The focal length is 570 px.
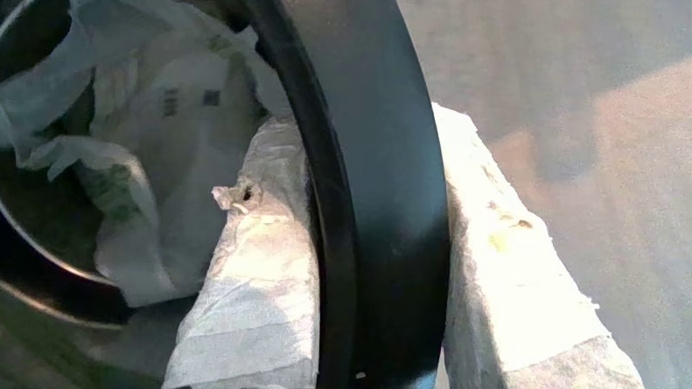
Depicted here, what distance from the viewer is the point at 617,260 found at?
0.83 meters

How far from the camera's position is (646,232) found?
2.724ft

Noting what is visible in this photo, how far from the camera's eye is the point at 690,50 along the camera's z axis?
0.81 metres

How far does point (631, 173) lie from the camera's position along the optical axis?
0.82 meters

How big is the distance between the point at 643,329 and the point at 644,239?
0.428ft

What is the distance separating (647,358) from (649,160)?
28.0 cm

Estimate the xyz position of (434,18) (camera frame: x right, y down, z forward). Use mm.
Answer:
(117, -236, 746)

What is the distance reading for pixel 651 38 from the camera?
81.3cm

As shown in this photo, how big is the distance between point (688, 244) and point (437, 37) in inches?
18.48

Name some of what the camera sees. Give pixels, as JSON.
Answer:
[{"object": "white trash bag", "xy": [144, 127]}]

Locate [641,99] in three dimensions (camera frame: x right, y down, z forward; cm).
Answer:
(41.7, -13.6, 80.6)

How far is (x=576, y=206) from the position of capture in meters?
0.81

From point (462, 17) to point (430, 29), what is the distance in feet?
0.16

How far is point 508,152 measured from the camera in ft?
2.56

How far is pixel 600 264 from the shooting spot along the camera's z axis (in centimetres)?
82.3
